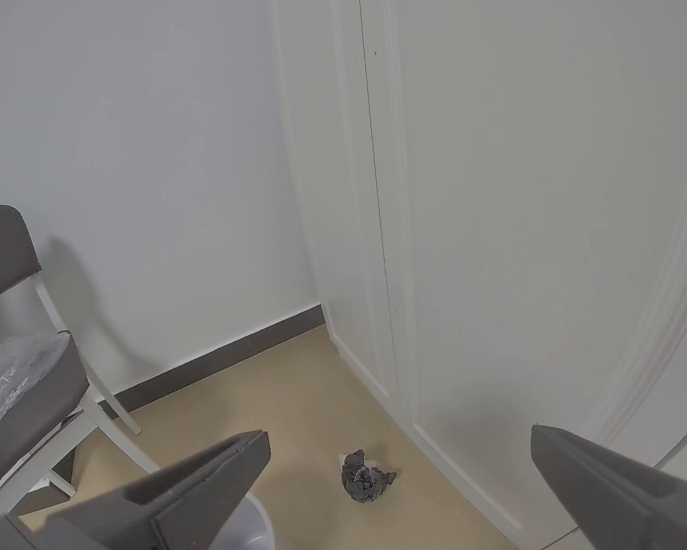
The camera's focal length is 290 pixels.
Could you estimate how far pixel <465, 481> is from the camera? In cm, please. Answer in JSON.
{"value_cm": 42.6}
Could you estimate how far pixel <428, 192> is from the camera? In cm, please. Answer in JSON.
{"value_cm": 28.6}
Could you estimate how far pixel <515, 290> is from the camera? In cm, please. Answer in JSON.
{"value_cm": 22.1}
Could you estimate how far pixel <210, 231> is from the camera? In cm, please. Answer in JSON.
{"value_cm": 84.9}
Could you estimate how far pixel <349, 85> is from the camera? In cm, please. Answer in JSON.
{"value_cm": 34.4}
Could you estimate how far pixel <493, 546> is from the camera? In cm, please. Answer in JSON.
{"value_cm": 37.5}
